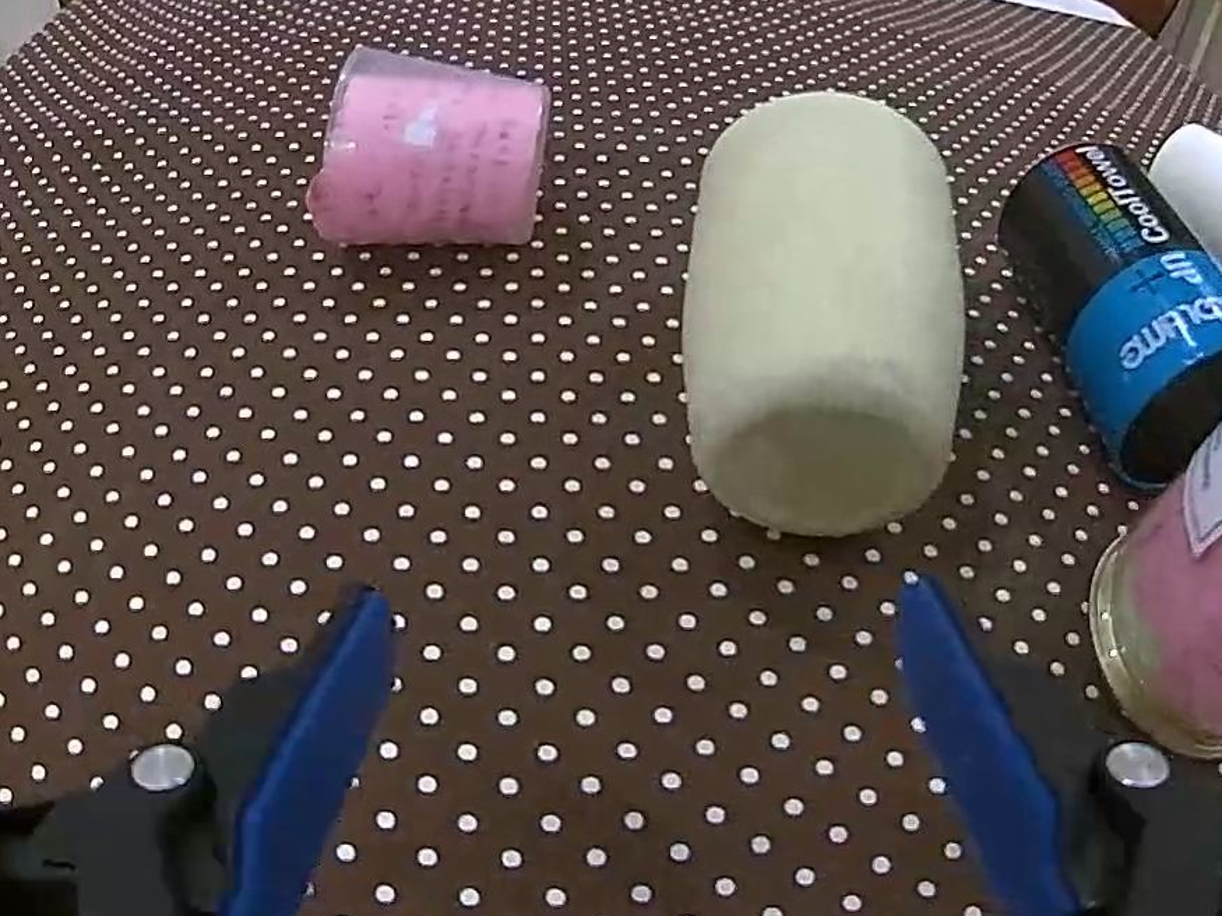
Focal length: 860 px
Query: If a finger tracing straight across the picture must touch the pink cup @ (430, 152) before the cream cylinder @ (827, 272), does it start from the right or left?
Result: Left.
Query: Is this statement true or false: the pink cup is not to the left of the cream cylinder @ (827, 272)?
Result: False.
